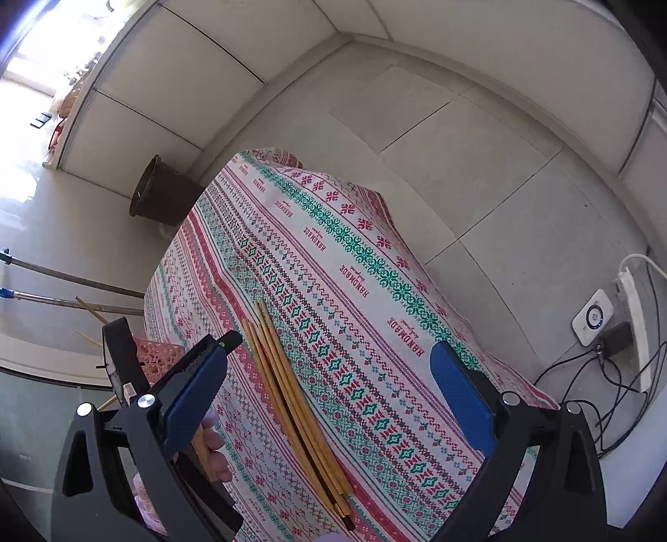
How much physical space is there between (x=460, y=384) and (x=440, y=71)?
0.846m

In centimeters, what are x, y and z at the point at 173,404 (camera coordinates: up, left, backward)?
(-4.1, 5.0, -6.4)

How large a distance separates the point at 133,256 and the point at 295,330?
94.8 centimetres

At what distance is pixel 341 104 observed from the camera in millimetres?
707

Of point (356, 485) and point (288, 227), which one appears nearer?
point (356, 485)

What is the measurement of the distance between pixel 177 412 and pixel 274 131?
1014 millimetres

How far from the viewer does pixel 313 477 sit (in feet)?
0.676

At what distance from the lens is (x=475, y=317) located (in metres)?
0.400

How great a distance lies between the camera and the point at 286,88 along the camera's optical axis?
0.919m

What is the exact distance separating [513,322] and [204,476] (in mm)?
485

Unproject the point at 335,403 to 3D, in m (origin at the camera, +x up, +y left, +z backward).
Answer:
(-0.121, -0.006, -0.222)

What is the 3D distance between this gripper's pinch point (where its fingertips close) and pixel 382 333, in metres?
0.096

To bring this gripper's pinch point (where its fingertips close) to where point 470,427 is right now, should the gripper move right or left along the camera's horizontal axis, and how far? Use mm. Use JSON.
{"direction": "right", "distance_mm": 49}

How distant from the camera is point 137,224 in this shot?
91.2 cm

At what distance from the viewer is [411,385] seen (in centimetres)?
18.9

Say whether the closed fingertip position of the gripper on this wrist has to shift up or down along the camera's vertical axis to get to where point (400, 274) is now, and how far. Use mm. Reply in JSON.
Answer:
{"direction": "up", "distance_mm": 38}

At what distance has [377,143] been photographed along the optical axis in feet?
1.950

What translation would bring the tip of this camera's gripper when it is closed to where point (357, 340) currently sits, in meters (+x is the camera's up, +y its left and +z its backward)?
(-0.022, -0.024, -0.098)

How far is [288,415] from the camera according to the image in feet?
0.797

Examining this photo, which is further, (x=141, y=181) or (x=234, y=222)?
(x=141, y=181)

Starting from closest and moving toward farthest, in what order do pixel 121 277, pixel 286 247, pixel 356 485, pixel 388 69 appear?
1. pixel 356 485
2. pixel 286 247
3. pixel 388 69
4. pixel 121 277

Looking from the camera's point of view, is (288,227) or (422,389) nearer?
(422,389)

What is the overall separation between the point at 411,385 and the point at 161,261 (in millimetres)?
561

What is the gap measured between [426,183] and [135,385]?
0.585m

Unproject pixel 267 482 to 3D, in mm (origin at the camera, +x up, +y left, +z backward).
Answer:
(-258, 77, -237)

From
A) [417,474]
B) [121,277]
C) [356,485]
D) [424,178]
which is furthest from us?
[121,277]

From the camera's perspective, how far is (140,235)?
0.900m
